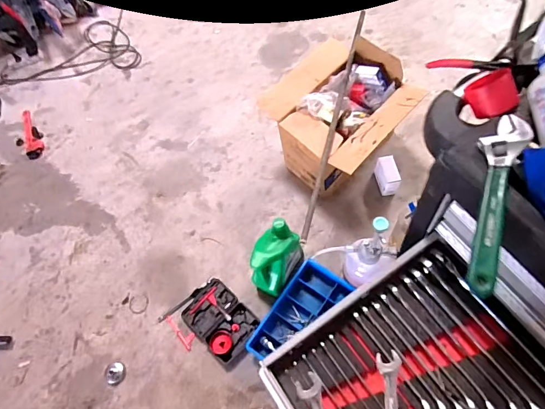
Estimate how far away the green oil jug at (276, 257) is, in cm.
140.4
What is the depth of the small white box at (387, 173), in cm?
163.3
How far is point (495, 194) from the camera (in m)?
0.498
